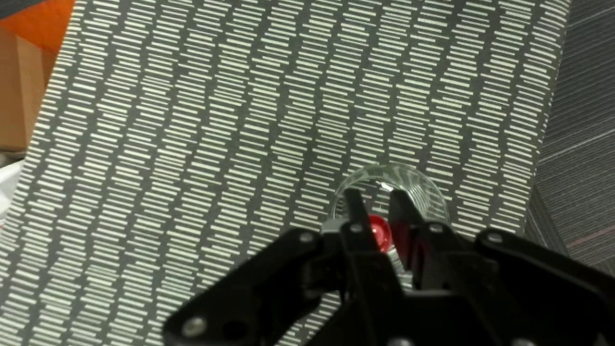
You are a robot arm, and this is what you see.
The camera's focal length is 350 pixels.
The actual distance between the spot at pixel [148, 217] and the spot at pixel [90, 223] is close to 6 centimetres.
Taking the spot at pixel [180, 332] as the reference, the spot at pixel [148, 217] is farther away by 25 centimetres.
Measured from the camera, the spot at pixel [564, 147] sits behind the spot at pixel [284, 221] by 55 centimetres.
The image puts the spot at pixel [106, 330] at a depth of 32 centimetres.
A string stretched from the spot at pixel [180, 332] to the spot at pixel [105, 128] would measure 31 centimetres.
